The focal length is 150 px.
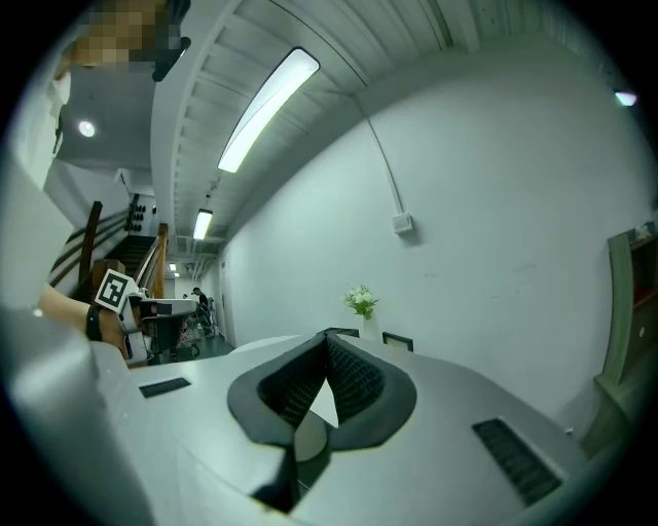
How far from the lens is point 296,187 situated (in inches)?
52.25

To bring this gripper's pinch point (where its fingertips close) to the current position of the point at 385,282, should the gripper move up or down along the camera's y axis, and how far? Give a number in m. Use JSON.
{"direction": "down", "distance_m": 0.057}

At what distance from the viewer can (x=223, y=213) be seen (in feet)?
8.030

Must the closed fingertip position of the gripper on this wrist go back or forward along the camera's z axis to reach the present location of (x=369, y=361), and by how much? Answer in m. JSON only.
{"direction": "back", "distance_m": 0.032}

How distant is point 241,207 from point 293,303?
2.089m

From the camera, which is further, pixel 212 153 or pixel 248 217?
pixel 248 217

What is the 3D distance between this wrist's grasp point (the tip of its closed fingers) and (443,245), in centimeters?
71.5

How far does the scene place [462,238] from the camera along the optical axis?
540mm

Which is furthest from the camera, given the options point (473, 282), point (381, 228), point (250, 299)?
point (250, 299)

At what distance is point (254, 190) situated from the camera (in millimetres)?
2051

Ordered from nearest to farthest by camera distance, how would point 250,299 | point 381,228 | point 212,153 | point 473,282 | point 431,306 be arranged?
point 473,282 < point 431,306 < point 381,228 < point 212,153 < point 250,299

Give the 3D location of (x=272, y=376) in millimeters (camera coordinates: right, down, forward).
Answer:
(-27, 55, 61)

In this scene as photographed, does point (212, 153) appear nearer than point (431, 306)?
No

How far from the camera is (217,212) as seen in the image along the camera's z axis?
2370 millimetres

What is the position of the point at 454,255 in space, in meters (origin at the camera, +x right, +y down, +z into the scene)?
(0.538, -0.024, 0.560)

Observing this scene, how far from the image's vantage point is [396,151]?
2.383 feet

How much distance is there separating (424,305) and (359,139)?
1090mm

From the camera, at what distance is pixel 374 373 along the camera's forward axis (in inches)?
2.69

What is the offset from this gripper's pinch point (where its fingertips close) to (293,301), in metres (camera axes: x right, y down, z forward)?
(-0.303, 0.299, 1.189)

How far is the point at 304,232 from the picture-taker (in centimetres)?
122.0

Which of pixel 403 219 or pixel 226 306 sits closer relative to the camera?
pixel 403 219

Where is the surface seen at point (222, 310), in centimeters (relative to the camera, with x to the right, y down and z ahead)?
(-262.8, 123.2, 328.1)

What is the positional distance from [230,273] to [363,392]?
3239 mm

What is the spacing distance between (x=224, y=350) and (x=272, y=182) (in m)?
3.335

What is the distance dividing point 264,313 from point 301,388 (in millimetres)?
1832

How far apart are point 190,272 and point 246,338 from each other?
3.794 meters

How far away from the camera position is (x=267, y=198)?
172.0cm
